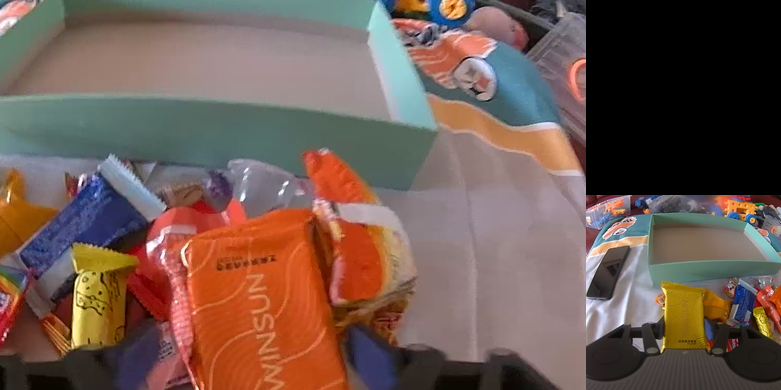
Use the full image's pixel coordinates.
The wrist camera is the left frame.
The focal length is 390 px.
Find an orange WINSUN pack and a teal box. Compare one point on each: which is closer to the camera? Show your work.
Orange WINSUN pack: at (265, 322), depth: about 15.1 cm
Teal box: at (185, 123), depth: about 23.5 cm
Comparison: 15.1 < 23.5
Closer to the camera: orange WINSUN pack
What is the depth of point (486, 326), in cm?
20.5
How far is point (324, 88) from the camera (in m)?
0.328
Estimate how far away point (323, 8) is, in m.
0.370
